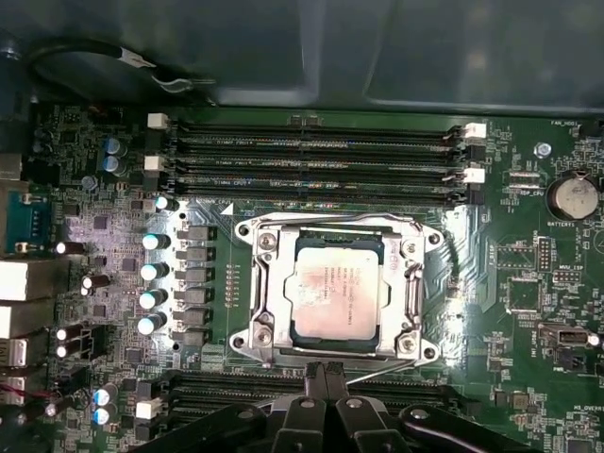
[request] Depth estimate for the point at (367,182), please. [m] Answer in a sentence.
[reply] Measured from the camera, the point at (367,182) is 0.186m away.
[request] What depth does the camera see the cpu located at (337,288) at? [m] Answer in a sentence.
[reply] In this image, the depth of the cpu located at (337,288) is roughly 0.179m.
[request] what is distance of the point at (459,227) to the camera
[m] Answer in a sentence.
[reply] The point at (459,227) appears at a camera distance of 0.186m.
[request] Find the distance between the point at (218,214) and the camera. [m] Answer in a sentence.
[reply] From where the picture was taken, the point at (218,214) is about 0.191m away.
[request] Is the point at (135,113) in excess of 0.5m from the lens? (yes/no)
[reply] no
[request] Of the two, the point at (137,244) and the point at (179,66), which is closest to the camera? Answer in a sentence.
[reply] Of the point at (137,244) and the point at (179,66), nearest the camera position is the point at (179,66).
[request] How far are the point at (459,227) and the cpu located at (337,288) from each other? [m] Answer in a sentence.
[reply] The cpu located at (337,288) lies at a distance from the point at (459,227) of about 0.068m.
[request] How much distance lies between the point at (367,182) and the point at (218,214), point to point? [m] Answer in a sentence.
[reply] The real-world distance between the point at (367,182) and the point at (218,214) is approximately 0.077m.
